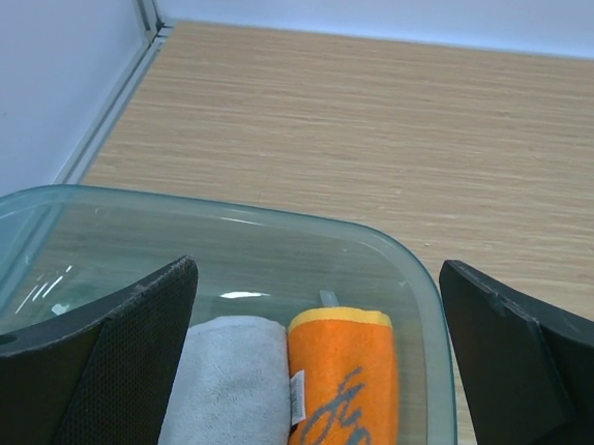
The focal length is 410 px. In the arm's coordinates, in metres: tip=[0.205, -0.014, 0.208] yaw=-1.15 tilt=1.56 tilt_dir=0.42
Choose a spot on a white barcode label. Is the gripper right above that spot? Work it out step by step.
White barcode label: pixel (297, 383)
Where the gripper would land: (312, 383)
Gap right in the image ≈ -0.009 m
Gap up in the image ≈ 0.002 m
Image right, in the arm's axes = (cos(yaw), sin(yaw)) = (cos(-1.15), sin(-1.15)) = (0.408, -0.913)
Image up, in the arm's axes = (-sin(yaw), cos(yaw)) = (0.913, 0.408)
Move = gap right × image right + gap up × image up = -0.009 × (0.408, -0.913) + 0.002 × (0.913, 0.408) = (-0.002, 0.009) m
Goal = tip + move = (0.205, -0.014) + (-0.002, 0.009) = (0.203, -0.005) m
Length of the move = √((-0.002)² + 0.009²) = 0.009 m
Lined up (within 0.02 m)? 0.009 < 0.02, so yes
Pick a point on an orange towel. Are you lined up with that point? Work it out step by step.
Orange towel: pixel (342, 347)
Where the gripper would land: (312, 383)
Gap right in the image ≈ 0.019 m
Gap up in the image ≈ 0.023 m
Image right, in the arm's axes = (cos(yaw), sin(yaw)) = (cos(-1.15), sin(-1.15)) = (0.408, -0.913)
Image up, in the arm's axes = (-sin(yaw), cos(yaw)) = (0.913, 0.408)
Move = gap right × image right + gap up × image up = 0.019 × (0.408, -0.913) + 0.023 × (0.913, 0.408) = (0.029, -0.008) m
Goal = tip + move = (0.205, -0.014) + (0.029, -0.008) = (0.234, -0.022) m
Length of the move = √(0.029² + (-0.008)²) = 0.030 m
Lined up (within 0.02 m)? 0.030 ≥ 0.02, so no
